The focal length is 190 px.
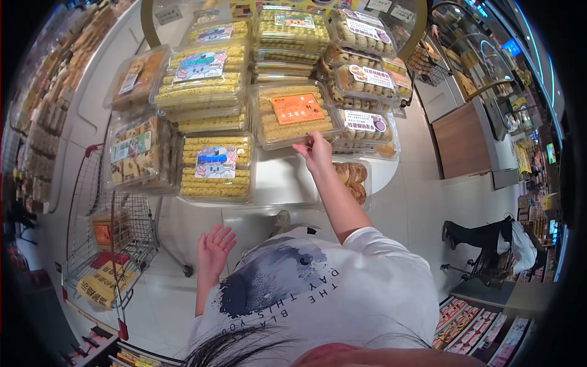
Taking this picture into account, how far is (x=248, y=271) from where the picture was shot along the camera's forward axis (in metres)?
0.286

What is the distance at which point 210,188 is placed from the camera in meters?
0.500

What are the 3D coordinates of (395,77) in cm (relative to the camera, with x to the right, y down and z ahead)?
(44.8, -42.9, 59.5)

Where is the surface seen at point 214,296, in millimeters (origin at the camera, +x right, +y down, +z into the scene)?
(-124, 197, 257)

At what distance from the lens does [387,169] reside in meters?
0.816

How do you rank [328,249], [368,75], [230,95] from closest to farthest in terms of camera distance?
1. [328,249]
2. [230,95]
3. [368,75]

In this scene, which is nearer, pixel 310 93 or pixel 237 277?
pixel 237 277

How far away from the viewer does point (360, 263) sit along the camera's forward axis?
22.2cm

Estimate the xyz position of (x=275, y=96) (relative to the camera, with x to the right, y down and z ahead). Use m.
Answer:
(-0.035, -0.235, 0.485)

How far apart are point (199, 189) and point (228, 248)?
0.606 feet

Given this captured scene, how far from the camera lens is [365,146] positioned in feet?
2.086

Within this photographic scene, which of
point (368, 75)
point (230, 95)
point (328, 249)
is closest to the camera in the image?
point (328, 249)

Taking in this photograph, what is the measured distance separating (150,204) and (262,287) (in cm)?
88.4

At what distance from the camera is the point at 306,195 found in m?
0.724

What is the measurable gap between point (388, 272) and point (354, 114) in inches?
18.22

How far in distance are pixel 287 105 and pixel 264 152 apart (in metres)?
0.306

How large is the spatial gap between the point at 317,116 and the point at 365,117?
0.172 meters

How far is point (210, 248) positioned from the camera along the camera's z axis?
422 mm

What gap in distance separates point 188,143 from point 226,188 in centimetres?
18.8

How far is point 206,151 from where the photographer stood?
50.6 centimetres

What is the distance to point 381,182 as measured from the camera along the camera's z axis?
2.697 feet

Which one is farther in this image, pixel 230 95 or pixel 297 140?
pixel 297 140

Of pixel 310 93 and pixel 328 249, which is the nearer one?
pixel 328 249
